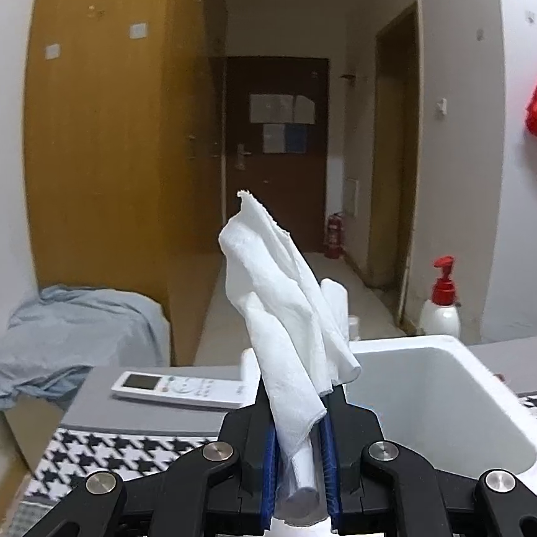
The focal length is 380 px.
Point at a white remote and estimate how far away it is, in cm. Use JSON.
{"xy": [224, 394], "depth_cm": 46.2}
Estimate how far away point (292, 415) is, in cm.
9.2
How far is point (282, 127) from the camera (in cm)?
361.8
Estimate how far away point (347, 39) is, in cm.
331.9
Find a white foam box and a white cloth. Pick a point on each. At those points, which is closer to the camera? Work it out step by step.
White foam box: at (438, 402), depth ≈ 28.1 cm
White cloth: at (300, 346), depth ≈ 11.3 cm
Depths: 11.3 < 28.1
Answer: white cloth
